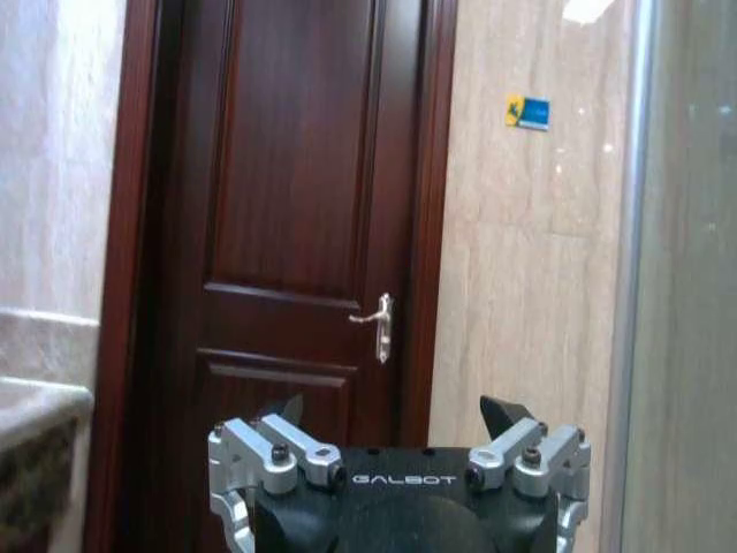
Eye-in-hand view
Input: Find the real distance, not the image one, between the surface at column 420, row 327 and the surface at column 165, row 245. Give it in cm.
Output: 72 cm
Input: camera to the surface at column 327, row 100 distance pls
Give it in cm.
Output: 109 cm
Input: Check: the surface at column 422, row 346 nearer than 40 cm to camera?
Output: no
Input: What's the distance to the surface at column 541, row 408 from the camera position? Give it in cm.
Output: 102 cm
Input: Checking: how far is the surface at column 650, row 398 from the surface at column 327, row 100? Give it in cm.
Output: 109 cm
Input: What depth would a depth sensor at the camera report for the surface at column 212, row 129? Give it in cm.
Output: 105 cm
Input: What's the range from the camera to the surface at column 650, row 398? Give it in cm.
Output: 102 cm
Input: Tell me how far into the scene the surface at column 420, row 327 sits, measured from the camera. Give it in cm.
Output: 98 cm
